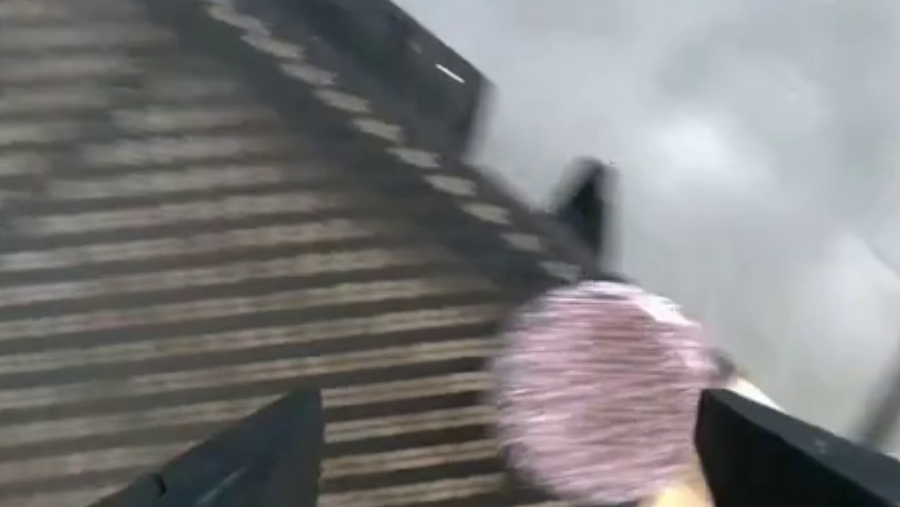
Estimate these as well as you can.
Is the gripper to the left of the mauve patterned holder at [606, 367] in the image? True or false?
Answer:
true
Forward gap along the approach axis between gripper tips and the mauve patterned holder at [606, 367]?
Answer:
7.1 cm
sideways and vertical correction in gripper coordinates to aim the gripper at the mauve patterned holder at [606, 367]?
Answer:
right: 3.1 cm, down: 2.6 cm
